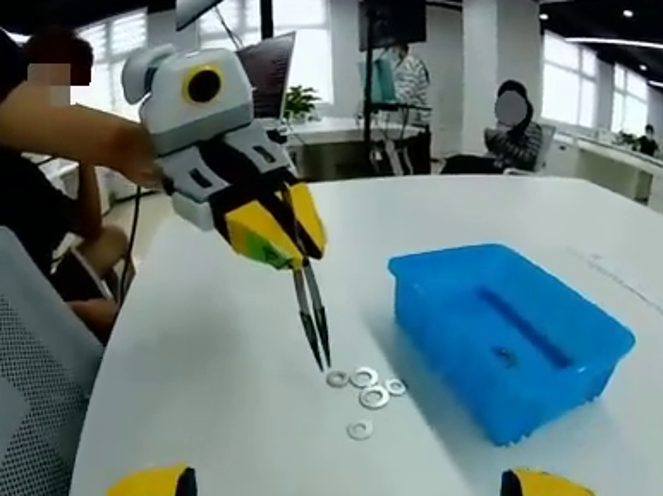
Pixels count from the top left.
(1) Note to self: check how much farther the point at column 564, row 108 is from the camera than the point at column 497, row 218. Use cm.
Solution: With the point at column 497, row 218 set to zero depth, the point at column 564, row 108 sits at 387.2 cm.
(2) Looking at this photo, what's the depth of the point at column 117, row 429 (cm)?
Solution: The picture puts the point at column 117, row 429 at a depth of 19.2 cm.
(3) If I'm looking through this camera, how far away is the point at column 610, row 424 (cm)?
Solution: The estimated depth of the point at column 610, row 424 from the camera is 16.7 cm.
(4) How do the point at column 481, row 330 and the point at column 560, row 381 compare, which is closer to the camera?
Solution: In the comparison between the point at column 481, row 330 and the point at column 560, row 381, the closer to the camera is the point at column 560, row 381.
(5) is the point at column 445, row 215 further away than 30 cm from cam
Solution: Yes
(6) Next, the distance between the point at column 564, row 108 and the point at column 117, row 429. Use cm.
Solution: From the point at column 564, row 108 to the point at column 117, row 429 it is 604.1 cm.
